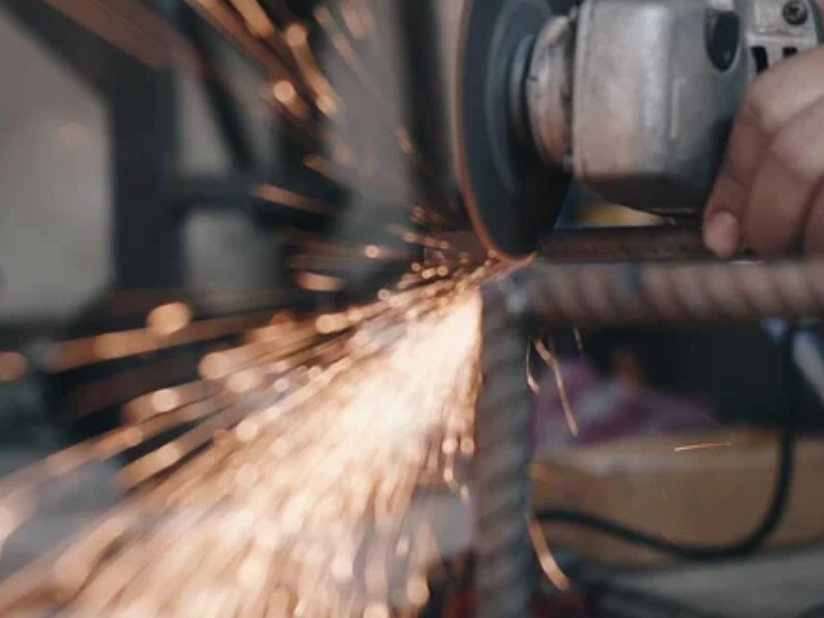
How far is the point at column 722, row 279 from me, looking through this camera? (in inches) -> About 22.9 in from the camera.
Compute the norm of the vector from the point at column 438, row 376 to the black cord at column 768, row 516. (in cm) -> My estimate is 29.8 cm.
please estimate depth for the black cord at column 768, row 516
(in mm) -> I'd estimate 1140 mm.
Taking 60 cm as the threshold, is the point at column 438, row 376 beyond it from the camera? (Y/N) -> Y
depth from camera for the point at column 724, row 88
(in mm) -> Roughly 759 mm.
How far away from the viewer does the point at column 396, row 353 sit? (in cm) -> The depth is 98.9 cm.
